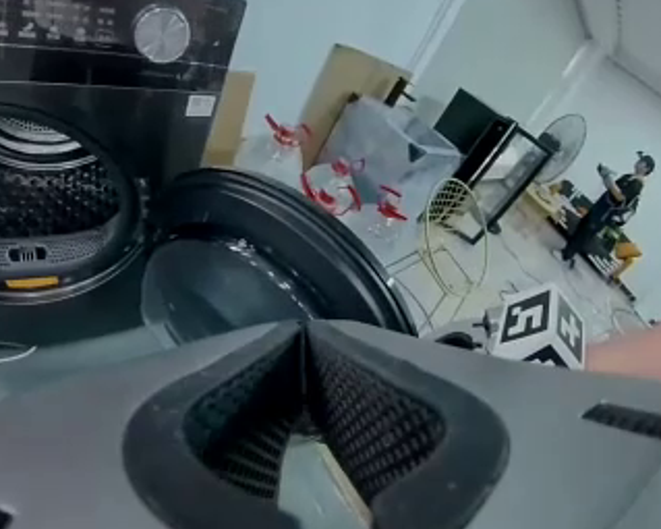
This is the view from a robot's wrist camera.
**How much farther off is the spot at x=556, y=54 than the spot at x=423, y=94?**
About 2.6 ft further away.

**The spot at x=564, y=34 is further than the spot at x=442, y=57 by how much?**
2.6 ft, approximately.

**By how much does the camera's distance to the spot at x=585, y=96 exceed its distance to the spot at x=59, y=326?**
9.5 ft.

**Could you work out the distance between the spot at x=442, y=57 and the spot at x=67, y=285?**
It comes to 7.4 ft.

